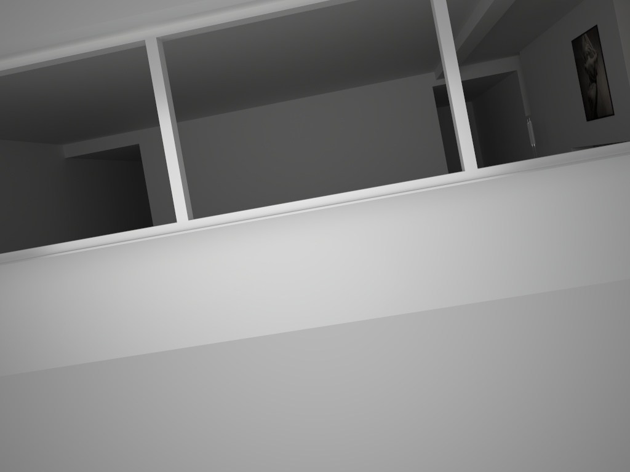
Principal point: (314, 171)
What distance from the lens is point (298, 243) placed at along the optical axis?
392 cm

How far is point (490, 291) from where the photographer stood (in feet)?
12.4

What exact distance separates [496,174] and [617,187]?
0.94 metres

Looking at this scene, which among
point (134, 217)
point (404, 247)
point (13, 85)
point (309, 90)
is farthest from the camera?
point (134, 217)

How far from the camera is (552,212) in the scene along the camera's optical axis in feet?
12.3

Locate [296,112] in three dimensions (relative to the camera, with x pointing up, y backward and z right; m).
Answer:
(1.02, -9.34, -0.31)

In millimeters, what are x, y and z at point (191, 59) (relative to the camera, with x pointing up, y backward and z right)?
(1147, -5554, -1271)

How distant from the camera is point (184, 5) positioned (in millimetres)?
4008

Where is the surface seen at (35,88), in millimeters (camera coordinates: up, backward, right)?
(855, -5581, -2875)

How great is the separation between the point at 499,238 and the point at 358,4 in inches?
92.3

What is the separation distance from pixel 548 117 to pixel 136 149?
24.0 feet

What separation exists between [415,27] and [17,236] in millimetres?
6467

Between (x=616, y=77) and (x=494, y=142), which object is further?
(x=494, y=142)

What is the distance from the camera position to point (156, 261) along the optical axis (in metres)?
4.02

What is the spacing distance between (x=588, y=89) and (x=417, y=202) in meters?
3.74

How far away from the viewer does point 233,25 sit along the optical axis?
3750mm

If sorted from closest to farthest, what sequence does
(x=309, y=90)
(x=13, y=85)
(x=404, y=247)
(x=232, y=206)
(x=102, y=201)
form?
(x=404, y=247) < (x=13, y=85) < (x=309, y=90) < (x=232, y=206) < (x=102, y=201)

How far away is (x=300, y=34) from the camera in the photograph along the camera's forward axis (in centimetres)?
536

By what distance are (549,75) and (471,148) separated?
4.79 m

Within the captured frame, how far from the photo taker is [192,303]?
4.00 metres

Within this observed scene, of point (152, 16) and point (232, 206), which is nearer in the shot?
point (152, 16)

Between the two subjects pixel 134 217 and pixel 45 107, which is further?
pixel 134 217

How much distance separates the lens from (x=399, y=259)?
385 cm
